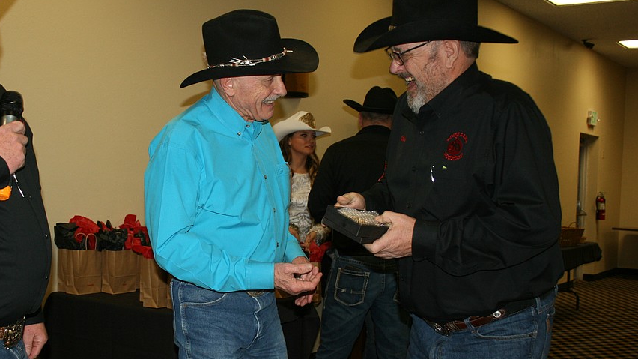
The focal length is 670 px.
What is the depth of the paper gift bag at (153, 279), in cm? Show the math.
Edges: (152, 258), (152, 308)
Real span ~ 22.7 cm
Apparent span = 308 - 258 = 50 px
Distance = focal length * real span / apparent span = 670 * 22.7 / 50 = 304.2 cm
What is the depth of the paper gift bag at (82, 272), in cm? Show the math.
Edges: (79, 250), (79, 295)
Real span ~ 22.2 cm
Apparent span = 295 - 250 = 45 px
Distance = focal length * real span / apparent span = 670 * 22.2 / 45 = 330.5 cm
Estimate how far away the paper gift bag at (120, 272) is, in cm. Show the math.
Edges: (119, 250), (119, 294)
Real span ~ 21.8 cm
Apparent span = 294 - 250 = 44 px
Distance = focal length * real span / apparent span = 670 * 21.8 / 44 = 332.0 cm
